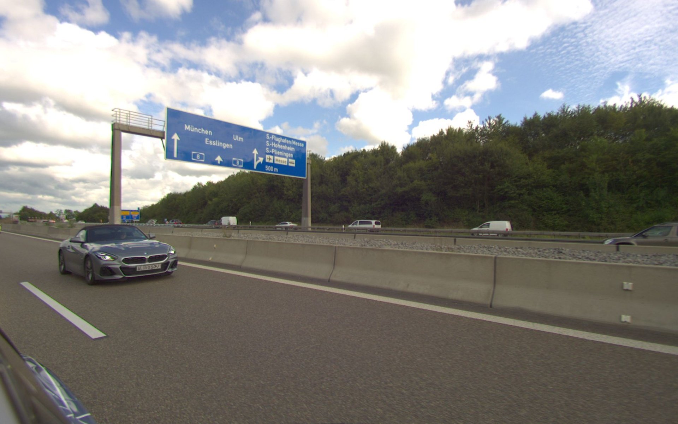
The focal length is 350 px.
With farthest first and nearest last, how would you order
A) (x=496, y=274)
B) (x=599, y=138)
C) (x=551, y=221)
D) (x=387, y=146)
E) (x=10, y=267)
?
(x=387, y=146) > (x=599, y=138) > (x=551, y=221) > (x=10, y=267) > (x=496, y=274)

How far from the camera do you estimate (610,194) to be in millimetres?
38604

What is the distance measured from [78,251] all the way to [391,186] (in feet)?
178

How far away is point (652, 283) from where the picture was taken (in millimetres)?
4491

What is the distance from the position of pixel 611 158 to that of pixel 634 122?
9661mm

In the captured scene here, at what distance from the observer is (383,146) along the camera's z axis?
73869 millimetres

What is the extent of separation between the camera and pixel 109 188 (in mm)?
25015

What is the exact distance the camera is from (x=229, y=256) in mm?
10825

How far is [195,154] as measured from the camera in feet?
94.4

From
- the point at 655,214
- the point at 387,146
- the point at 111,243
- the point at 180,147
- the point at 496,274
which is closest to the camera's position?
the point at 496,274

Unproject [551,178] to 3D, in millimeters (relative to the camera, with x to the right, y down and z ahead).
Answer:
(27882, -4017, 45224)

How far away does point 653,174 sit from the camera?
1513 inches

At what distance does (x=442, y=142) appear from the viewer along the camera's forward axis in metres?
64.7

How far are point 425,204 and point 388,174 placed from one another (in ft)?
52.4

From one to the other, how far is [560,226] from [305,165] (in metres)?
30.3

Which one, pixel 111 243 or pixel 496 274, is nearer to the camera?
pixel 496 274

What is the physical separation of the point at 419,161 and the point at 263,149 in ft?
119

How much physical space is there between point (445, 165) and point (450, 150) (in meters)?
6.88

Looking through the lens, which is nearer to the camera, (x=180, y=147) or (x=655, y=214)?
(x=180, y=147)

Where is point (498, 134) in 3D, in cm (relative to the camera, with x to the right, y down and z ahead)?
(2771, -1250, 5917)

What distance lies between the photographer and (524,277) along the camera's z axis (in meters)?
5.45

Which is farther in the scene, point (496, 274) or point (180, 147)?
point (180, 147)

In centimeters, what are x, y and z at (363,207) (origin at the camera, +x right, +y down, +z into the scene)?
(522, -56, 6161)
